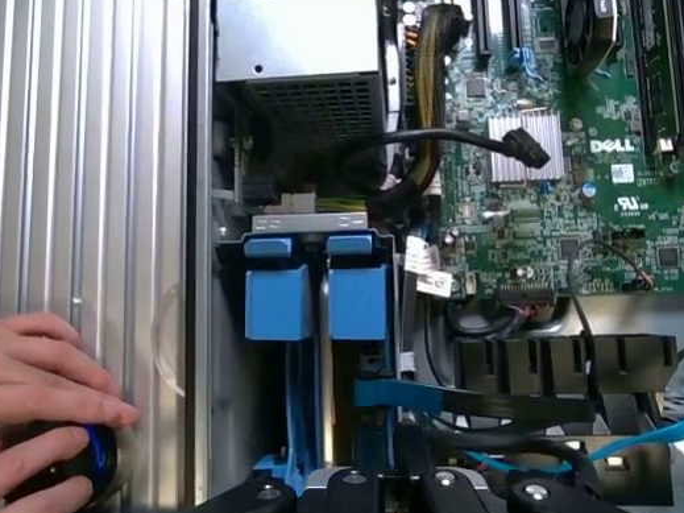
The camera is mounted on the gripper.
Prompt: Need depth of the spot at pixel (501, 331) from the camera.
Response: About 12.1 in from the camera.

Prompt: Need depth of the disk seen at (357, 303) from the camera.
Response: About 7.7 in from the camera.

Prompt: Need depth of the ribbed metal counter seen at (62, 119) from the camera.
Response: About 15.5 in from the camera.

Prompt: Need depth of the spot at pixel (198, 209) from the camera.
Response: About 7.5 in from the camera.

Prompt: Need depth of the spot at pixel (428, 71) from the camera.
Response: About 10.1 in from the camera.

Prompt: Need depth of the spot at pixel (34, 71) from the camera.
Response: About 15.8 in from the camera.

